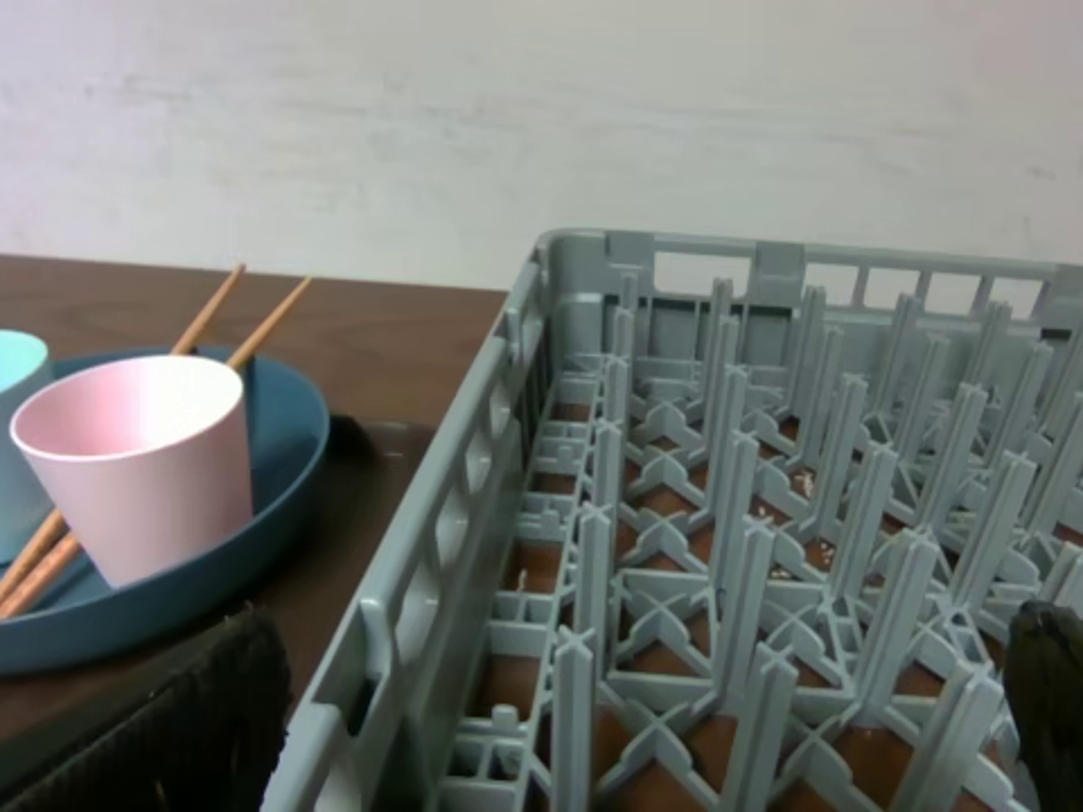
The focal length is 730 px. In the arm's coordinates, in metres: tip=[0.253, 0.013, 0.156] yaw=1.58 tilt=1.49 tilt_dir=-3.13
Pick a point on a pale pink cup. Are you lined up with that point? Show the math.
Pale pink cup: pixel (127, 431)
Where the gripper would land if lowered vertically: below the picture
Gap right in the picture ~ -0.207 m
Gap up in the picture ~ 0.191 m
Picture right, in the arm's axes = (cos(yaw), sin(yaw)) = (cos(1.58), sin(1.58)) = (-0.009, 1.000)
Picture up, in the arm's axes = (-sin(yaw), cos(yaw)) = (-1.000, -0.009)
Move = gap right * picture right + gap up * picture up = -0.207 * (-0.009, 1.000) + 0.191 * (-1.000, -0.009) = (-0.189, -0.209) m
Goal = tip + move = (0.253, 0.013) + (-0.189, -0.209) = (0.064, -0.196) m
Distance to move = sqrt((-0.189)**2 + (-0.209)**2) = 0.282 m
Lined up (within 0.02 m)? 0.282 >= 0.02, so no
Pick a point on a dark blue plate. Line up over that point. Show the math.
Dark blue plate: pixel (86, 621)
Where the gripper would land if lowered vertically: below the picture
Gap right in the picture ~ -0.183 m
Gap up in the picture ~ 0.114 m
Picture right, in the arm's axes = (cos(yaw), sin(yaw)) = (cos(1.58), sin(1.58)) = (-0.009, 1.000)
Picture up, in the arm's axes = (-sin(yaw), cos(yaw)) = (-1.000, -0.009)
Move = gap right * picture right + gap up * picture up = -0.183 * (-0.009, 1.000) + 0.114 * (-1.000, -0.009) = (-0.112, -0.184) m
Goal = tip + move = (0.253, 0.013) + (-0.112, -0.184) = (0.141, -0.171) m
Distance to move = sqrt((-0.112)**2 + (-0.184)**2) = 0.215 m
Lined up before moving (within 0.02 m)? 0.215 >= 0.02, so no
